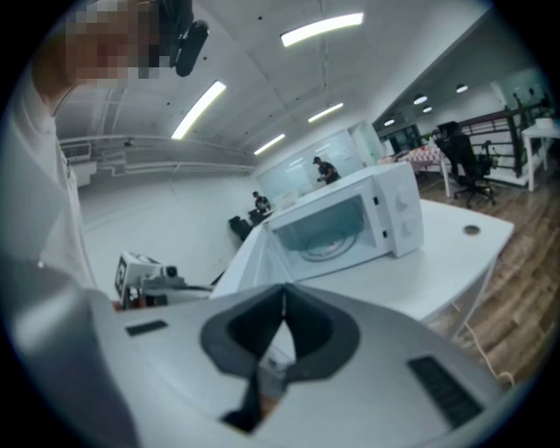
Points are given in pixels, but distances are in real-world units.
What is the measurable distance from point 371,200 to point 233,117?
438.3cm

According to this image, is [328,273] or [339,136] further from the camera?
[339,136]

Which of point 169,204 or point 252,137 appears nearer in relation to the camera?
point 169,204

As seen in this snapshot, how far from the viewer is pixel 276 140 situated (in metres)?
4.227

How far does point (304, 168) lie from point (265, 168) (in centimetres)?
163.5

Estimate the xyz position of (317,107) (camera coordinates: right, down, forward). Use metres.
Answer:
(1.235, -4.127, 3.872)

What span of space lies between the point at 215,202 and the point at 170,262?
2069mm

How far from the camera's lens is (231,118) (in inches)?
122.61

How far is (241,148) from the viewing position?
4607mm

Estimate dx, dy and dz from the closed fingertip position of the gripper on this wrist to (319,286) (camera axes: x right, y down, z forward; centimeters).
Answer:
(12.3, 16.0, 28.0)

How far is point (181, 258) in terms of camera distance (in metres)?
2.259

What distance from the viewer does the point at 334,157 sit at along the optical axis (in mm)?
4502

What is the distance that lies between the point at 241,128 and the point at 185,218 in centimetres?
336.7

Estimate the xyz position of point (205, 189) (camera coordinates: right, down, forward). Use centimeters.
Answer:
(-224.7, -87.6, 341.3)

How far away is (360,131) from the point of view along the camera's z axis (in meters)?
4.053

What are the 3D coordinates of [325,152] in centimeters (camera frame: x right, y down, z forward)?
(160.9, -254.6, 454.5)

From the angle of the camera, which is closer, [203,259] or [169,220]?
[169,220]

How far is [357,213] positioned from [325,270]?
250 mm

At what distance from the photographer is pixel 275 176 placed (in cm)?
529.6

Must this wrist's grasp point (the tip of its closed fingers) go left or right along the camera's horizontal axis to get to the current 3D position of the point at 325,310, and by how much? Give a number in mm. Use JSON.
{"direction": "right", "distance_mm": 30}

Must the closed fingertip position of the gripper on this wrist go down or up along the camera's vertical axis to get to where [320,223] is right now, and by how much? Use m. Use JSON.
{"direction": "up", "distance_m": 0.035}

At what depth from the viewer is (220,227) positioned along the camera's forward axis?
3431 millimetres

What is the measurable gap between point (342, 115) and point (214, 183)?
5243 mm

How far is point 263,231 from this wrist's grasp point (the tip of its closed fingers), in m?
0.294

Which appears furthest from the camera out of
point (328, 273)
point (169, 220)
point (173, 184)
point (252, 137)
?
point (252, 137)

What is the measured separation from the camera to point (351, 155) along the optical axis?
4315 mm

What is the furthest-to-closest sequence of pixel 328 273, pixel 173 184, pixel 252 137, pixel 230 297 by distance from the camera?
pixel 252 137 → pixel 173 184 → pixel 328 273 → pixel 230 297
